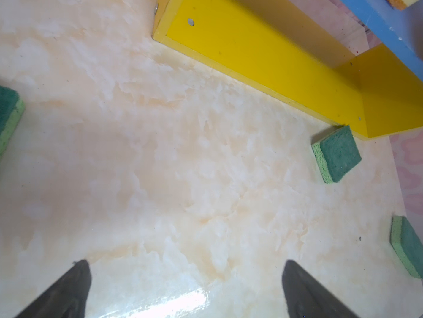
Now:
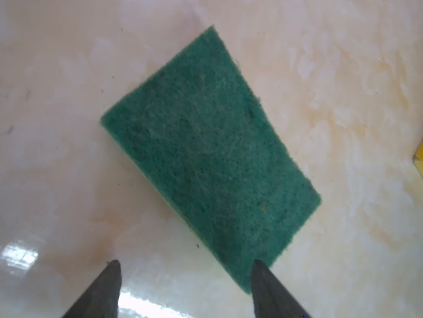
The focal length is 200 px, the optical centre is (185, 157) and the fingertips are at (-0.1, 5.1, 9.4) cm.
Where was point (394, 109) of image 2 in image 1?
[109, 7]
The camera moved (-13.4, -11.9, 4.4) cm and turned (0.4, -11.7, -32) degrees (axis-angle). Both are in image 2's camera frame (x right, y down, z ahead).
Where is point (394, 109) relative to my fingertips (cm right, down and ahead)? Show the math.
In image 1: (109, 7)
Lens distortion: small
Without the rotation = (109, 7) rotated by (-0.4, 11.7, 32) degrees = (238, 5)
Disparity in x = 238 − 394 = -156 px
Pixels from centre = 238 − 185 = 53 px
Depth = (focal length × move right − pixels from centre × move ahead) ÷ disparity = (200 × (-13.4) − 53 × 4.4) ÷ (-156) = (-2680 − 233.2) ÷ (-156) = -2913.2 ÷ (-156) = 18.7 cm
Right of the camera ≈ 19.7 cm
Down from the camera ≈ -4.2 cm
Offset = (right, down, depth) − fingertips = (19.7, -4.2, 18.7) − (-0.1, 5.1, 9.4) = (19.8, -9.3, 9.3) cm
If I closed now, would that point be between the fingertips? no
